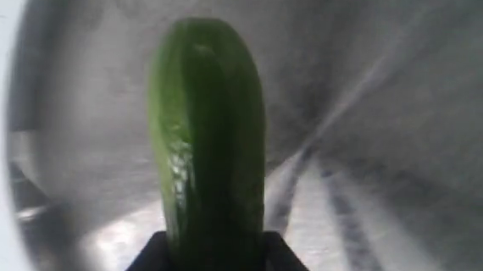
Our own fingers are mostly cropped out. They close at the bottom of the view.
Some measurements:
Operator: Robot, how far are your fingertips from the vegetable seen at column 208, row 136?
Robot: 4.4 cm
